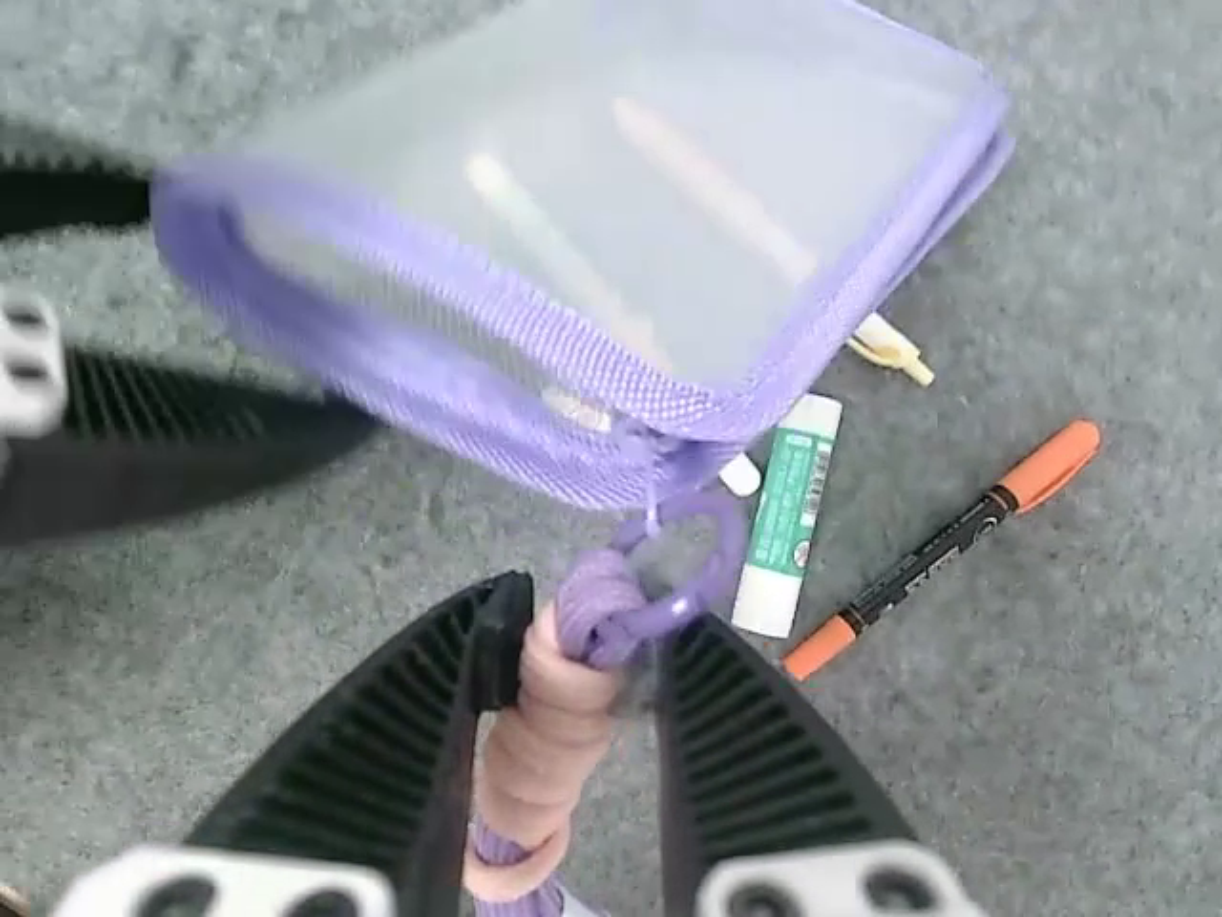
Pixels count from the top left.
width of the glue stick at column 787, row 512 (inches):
0.8
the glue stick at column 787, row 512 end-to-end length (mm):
85
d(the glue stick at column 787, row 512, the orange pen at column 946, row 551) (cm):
5.9
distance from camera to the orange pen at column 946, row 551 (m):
0.304
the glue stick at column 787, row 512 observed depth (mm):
296
